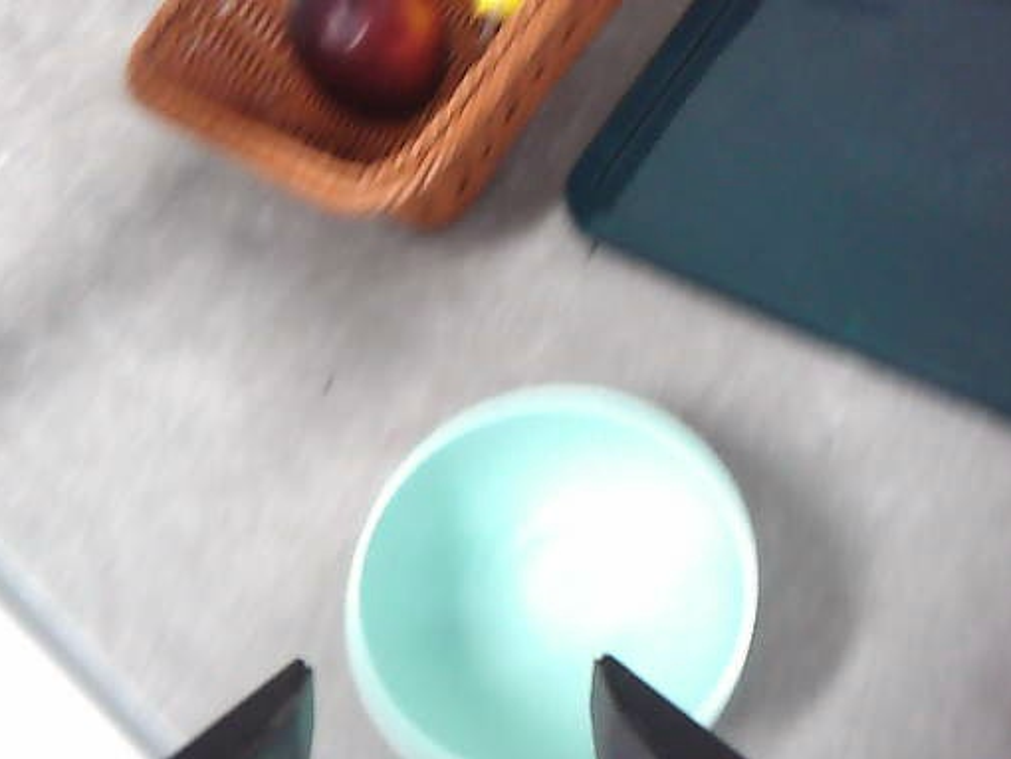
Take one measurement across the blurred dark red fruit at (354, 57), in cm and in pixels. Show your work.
Actual size ~ 6.0 cm
Opposite edges: (300, 57), (445, 57)
Apparent size = 445 - 300 = 145 px
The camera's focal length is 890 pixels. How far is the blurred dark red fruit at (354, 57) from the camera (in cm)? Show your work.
Distance from the camera = focal length * actual size / apparent size = 890 * 6.0 / 145 = 36.8 cm
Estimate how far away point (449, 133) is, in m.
0.32
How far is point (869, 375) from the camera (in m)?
0.29
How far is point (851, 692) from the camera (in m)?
0.26
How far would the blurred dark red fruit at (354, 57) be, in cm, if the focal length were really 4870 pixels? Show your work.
Distance from the camera = focal length * actual size / apparent size = 4870 * 6.0 / 145 = 201.5 cm
